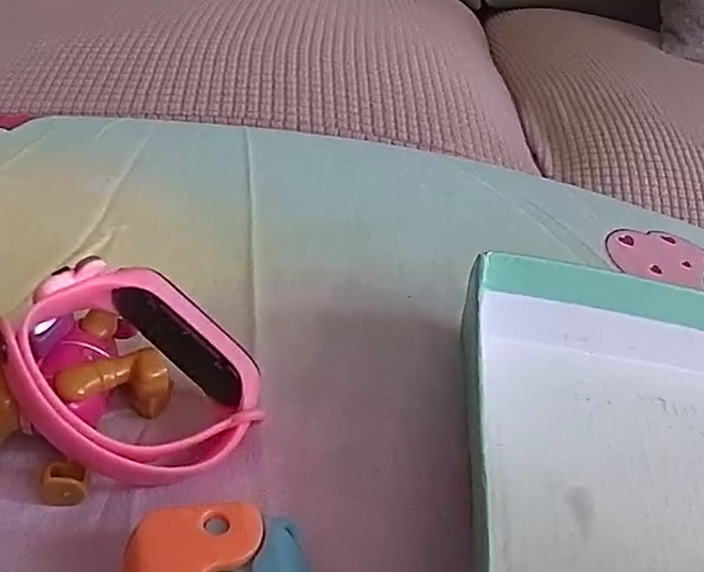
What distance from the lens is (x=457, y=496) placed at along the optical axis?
159mm

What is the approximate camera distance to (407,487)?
16.0cm

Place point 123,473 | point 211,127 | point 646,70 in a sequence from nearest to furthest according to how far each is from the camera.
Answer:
point 123,473, point 211,127, point 646,70

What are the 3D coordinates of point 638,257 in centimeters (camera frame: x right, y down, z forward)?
(12.2, -1.8, 26.3)

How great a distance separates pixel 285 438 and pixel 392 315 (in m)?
0.061

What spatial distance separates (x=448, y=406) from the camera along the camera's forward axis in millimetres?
183

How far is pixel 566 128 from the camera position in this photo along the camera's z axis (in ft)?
1.459

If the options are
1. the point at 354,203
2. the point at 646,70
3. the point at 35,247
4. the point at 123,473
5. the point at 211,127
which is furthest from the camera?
the point at 646,70

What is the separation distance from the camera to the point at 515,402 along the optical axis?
0.184 metres

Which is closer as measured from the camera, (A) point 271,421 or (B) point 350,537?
(B) point 350,537

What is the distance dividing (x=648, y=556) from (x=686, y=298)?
84 millimetres

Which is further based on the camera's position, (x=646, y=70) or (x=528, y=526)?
(x=646, y=70)

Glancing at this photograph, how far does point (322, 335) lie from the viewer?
0.650 feet

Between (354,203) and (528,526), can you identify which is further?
(354,203)

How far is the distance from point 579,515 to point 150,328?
0.394 ft

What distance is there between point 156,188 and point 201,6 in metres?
0.300

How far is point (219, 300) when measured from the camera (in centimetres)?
20.4

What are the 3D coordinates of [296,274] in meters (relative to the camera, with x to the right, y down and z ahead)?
(-0.018, -0.004, 0.220)

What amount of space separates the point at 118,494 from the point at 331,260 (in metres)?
0.112

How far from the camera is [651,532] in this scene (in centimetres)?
15.5

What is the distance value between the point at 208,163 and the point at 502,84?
33.5 cm

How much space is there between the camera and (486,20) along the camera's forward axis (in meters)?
0.816

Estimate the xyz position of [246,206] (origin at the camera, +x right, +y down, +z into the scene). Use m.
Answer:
(-0.039, -0.031, 0.249)
